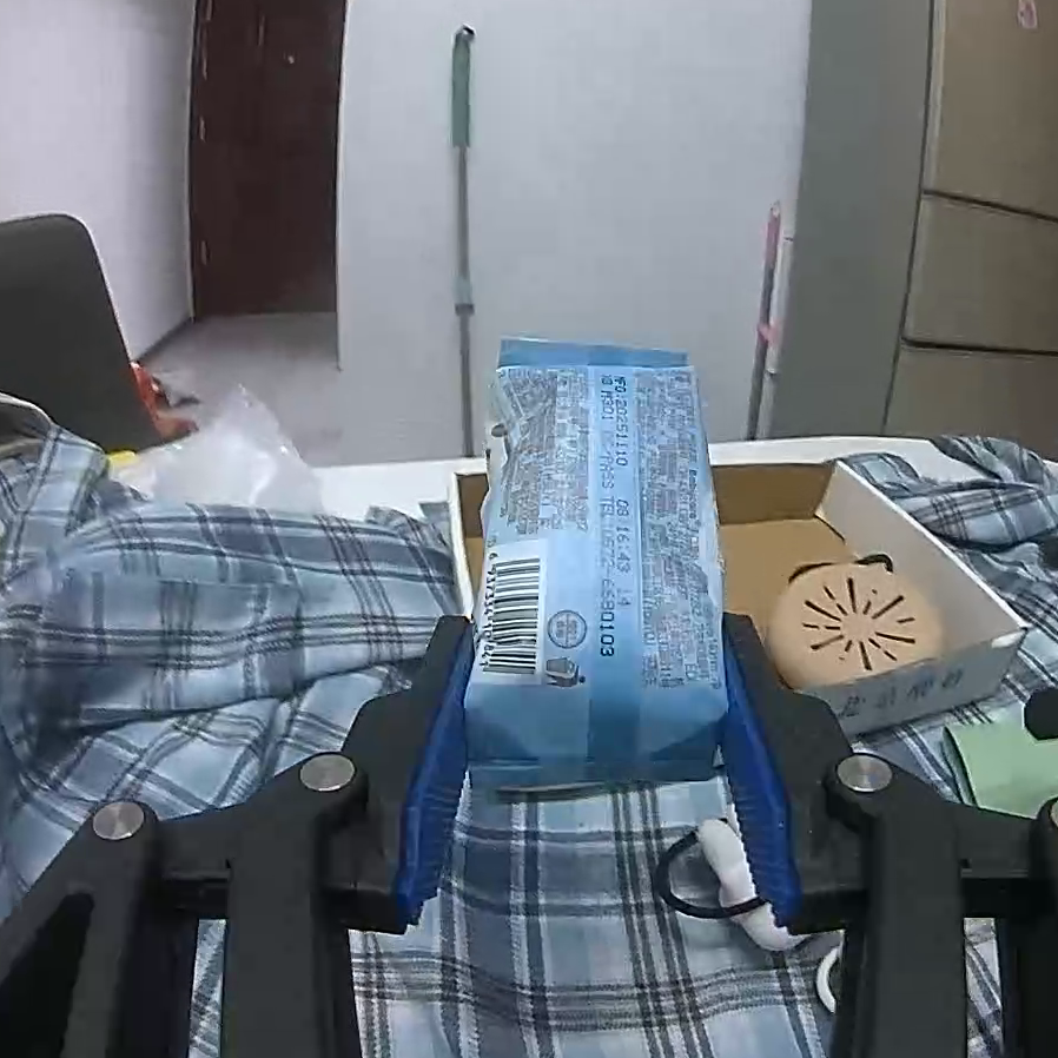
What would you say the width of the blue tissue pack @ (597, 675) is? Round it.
4 centimeters
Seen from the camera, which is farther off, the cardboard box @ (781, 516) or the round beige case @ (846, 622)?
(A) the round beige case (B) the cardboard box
(B)
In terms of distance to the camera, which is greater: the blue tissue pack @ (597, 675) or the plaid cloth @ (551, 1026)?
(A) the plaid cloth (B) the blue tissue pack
(A)
